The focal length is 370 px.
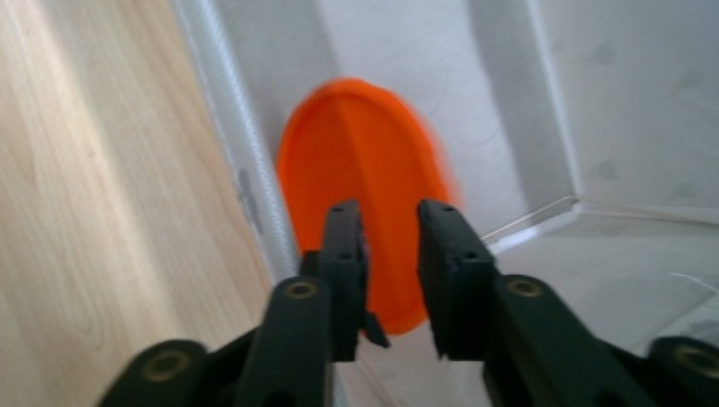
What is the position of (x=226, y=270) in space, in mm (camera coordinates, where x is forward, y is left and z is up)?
(271, 98, -50)

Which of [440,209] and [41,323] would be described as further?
[41,323]

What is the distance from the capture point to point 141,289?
0.847 feet

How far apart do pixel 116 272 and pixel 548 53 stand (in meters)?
0.386

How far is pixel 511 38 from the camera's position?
315mm

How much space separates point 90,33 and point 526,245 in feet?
1.199

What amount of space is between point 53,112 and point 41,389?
0.184 metres

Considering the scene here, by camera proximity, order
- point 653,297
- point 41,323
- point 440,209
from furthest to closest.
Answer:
point 41,323 → point 653,297 → point 440,209

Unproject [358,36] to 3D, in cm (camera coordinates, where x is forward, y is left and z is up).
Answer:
(28.5, 0.0, 12.9)

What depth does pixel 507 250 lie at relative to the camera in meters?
0.323

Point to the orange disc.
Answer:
[365, 161]

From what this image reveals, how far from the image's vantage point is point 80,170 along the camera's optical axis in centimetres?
24.5

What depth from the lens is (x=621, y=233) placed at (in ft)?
0.916

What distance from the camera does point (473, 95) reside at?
0.311m

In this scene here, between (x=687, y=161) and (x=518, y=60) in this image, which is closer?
(x=687, y=161)

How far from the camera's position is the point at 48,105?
238mm

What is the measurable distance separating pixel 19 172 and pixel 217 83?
235 millimetres

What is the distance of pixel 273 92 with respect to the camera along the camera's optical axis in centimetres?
27.2
